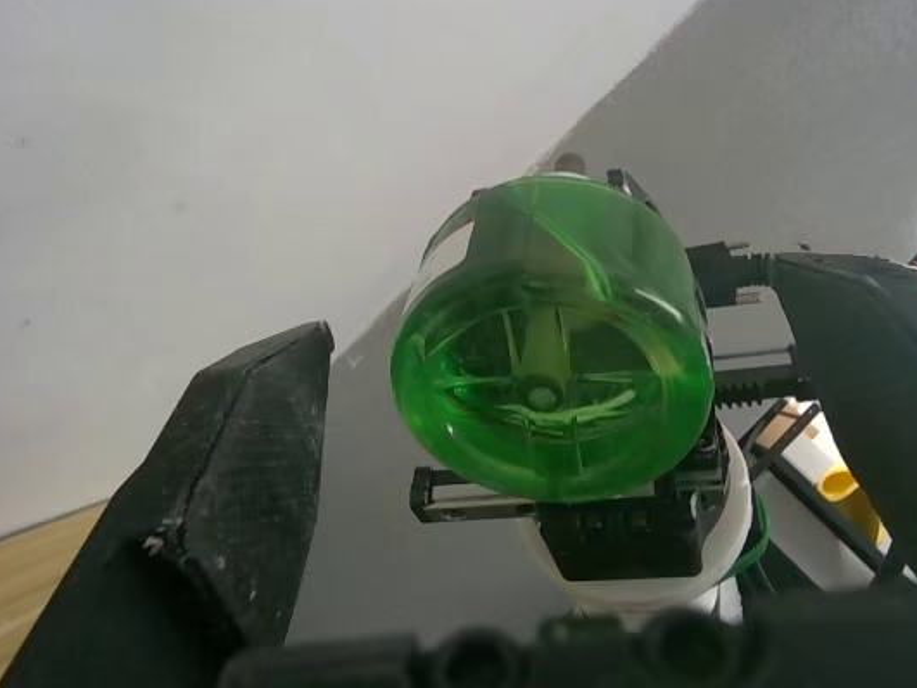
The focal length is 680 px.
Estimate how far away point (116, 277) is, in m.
0.33
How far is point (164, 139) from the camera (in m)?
0.28
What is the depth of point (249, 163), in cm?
34.9
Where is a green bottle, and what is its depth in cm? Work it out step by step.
Pixel: (553, 372)
Edge pixels: (411, 294), (712, 387)
Size in the image = √((712 − 411)² + (387 − 294)²) = 315 px
Actual size ≈ 4.4 cm
Depth = focal length × actual size ÷ size in the image = 680 × 4.4 ÷ 315 = 9.5 cm
